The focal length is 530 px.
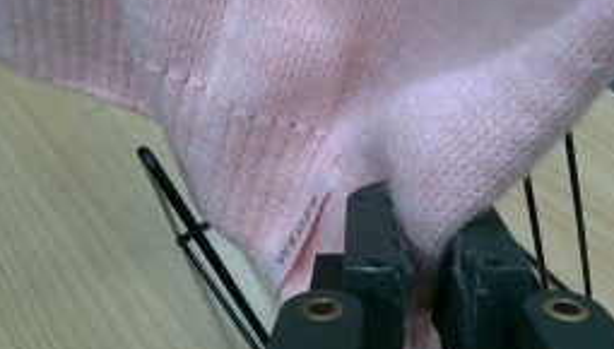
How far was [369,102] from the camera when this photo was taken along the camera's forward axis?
0.419 feet

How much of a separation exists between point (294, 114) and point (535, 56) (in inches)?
2.78

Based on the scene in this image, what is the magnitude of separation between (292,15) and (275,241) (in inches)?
2.54

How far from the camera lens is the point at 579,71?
76mm

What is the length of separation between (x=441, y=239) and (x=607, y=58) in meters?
0.039

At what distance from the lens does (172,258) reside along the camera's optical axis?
1.075 feet

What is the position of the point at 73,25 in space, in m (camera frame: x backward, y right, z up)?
(-0.161, -0.066, 0.043)

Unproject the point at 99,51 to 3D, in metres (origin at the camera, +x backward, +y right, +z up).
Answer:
(-0.166, -0.061, 0.037)

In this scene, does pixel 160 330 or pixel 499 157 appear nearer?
pixel 499 157

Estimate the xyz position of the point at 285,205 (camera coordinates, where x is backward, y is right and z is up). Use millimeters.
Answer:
(-152, -6, -9)

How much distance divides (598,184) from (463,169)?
29.1 cm

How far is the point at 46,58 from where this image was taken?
0.171 metres

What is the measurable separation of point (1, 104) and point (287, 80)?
369 mm

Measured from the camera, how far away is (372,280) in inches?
2.95

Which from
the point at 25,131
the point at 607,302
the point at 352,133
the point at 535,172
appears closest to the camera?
the point at 352,133

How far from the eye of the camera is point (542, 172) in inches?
13.17

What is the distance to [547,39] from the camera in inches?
3.11

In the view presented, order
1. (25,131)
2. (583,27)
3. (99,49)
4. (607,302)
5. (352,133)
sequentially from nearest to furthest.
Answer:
(583,27) → (352,133) → (99,49) → (607,302) → (25,131)

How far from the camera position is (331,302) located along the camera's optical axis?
0.069 metres

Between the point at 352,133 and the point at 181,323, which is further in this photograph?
the point at 181,323

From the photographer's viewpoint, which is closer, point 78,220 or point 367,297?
point 367,297

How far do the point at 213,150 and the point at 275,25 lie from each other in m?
0.038

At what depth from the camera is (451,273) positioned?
0.082 m
